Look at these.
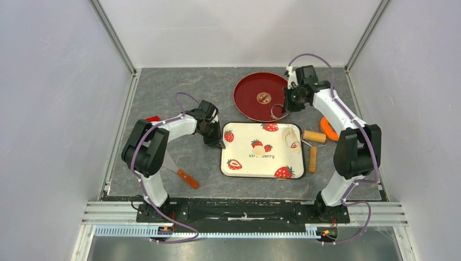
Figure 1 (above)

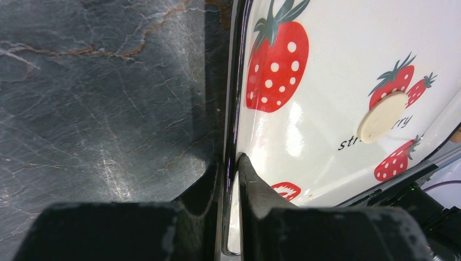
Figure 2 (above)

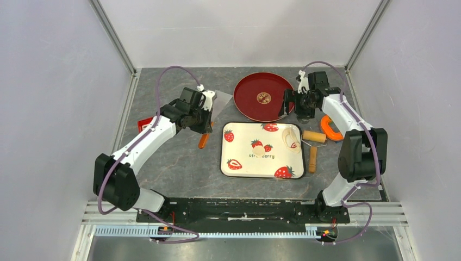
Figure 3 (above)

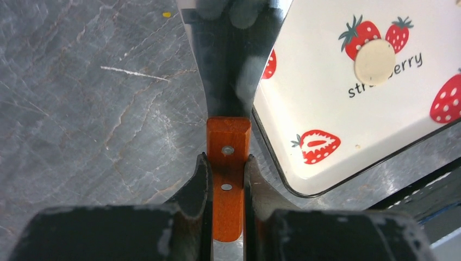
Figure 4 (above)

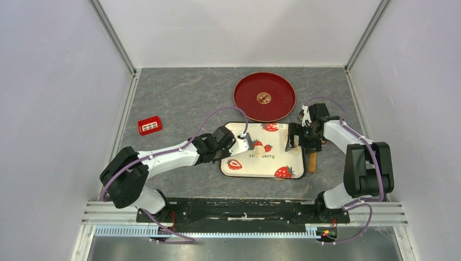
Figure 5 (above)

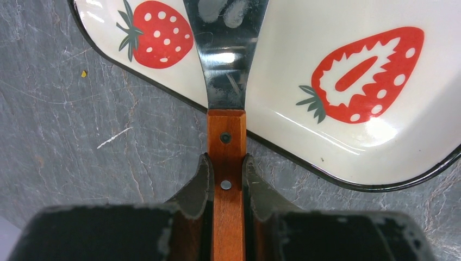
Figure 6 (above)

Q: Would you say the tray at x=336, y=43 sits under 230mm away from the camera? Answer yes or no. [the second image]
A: Yes.
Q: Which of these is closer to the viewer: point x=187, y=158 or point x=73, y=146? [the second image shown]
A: Point x=73, y=146.
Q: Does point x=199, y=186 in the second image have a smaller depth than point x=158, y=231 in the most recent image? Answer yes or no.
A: No.
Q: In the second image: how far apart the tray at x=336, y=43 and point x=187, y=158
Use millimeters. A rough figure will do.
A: 107mm.
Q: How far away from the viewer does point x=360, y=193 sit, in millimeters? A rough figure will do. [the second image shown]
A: 343mm.
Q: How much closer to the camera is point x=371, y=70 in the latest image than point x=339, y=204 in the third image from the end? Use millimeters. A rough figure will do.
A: 210mm.
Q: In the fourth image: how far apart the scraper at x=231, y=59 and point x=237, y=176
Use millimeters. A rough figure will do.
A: 65mm.
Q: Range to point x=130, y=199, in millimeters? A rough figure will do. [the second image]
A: 137mm.
